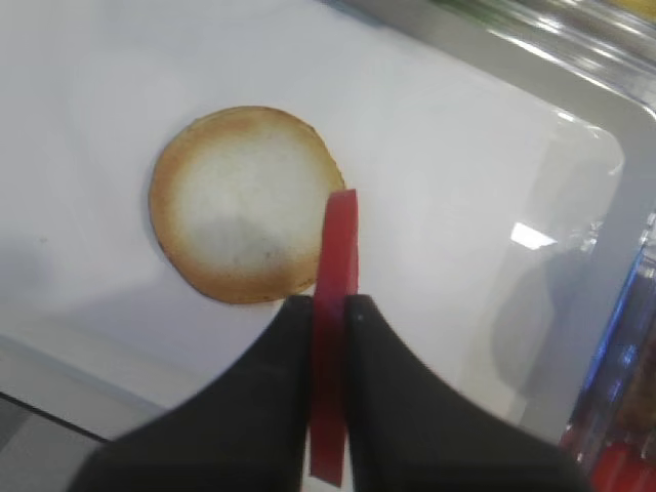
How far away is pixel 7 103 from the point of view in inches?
9.87

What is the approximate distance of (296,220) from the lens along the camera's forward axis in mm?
238

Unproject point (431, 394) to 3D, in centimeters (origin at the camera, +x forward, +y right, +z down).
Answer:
(7.4, 1.5, 2.4)

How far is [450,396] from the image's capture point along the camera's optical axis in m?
0.074

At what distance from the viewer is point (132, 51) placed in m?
0.257

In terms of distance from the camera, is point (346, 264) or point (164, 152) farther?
point (164, 152)

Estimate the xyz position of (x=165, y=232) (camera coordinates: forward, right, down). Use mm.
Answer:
(235, -77, 1)

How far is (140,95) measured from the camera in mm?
256

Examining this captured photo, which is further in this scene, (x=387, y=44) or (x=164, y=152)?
(x=387, y=44)

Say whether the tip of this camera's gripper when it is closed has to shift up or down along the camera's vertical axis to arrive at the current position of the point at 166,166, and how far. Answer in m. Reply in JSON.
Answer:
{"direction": "up", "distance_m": 0.055}

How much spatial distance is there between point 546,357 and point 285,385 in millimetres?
227

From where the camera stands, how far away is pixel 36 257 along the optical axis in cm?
24.9

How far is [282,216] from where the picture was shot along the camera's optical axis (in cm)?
23.8

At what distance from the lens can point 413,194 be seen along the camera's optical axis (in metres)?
0.264

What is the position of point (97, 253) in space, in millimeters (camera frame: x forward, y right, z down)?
(251, -116, 12)

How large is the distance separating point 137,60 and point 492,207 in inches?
7.83

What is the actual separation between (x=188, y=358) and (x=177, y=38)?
163mm

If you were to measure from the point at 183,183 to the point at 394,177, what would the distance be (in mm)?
106

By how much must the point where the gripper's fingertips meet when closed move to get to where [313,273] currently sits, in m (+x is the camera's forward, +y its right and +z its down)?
(0.116, -0.008, -0.005)

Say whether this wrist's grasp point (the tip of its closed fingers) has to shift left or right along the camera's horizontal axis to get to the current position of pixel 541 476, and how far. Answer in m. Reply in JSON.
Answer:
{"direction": "right", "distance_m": 0.021}

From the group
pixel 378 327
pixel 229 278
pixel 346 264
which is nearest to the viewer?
pixel 378 327

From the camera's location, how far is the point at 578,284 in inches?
10.53

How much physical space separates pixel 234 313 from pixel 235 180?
6.8 centimetres

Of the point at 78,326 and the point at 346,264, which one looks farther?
the point at 78,326

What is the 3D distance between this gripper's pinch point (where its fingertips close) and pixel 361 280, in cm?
13.9

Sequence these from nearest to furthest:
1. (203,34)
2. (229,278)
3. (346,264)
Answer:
1. (346,264)
2. (229,278)
3. (203,34)

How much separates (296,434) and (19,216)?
227 millimetres
